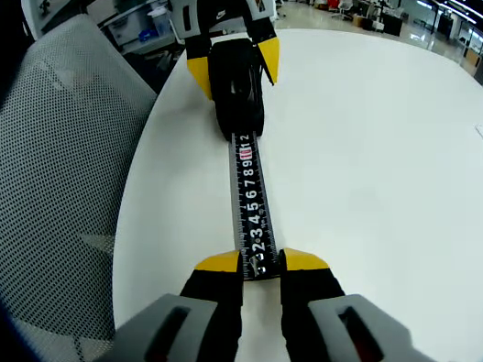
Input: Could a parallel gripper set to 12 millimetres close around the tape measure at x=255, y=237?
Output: no
